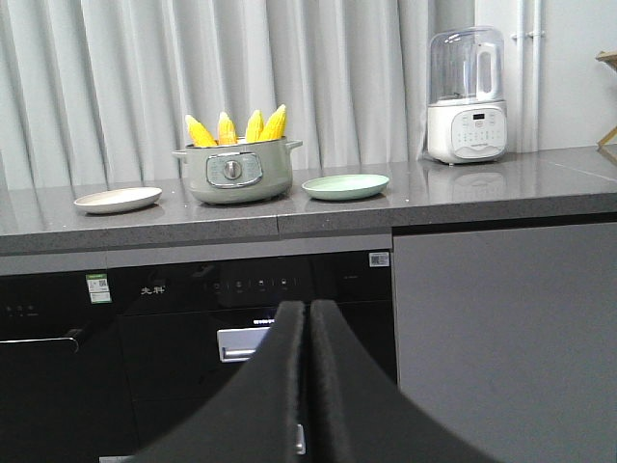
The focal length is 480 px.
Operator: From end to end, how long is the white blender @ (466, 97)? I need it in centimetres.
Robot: Roughly 36.9 cm.
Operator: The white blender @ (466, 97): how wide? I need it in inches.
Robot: Something like 9.1 in.
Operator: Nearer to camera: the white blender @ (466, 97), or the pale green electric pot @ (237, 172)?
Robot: The pale green electric pot is in front.
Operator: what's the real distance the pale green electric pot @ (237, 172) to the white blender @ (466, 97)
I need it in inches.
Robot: I get 28.7 in.
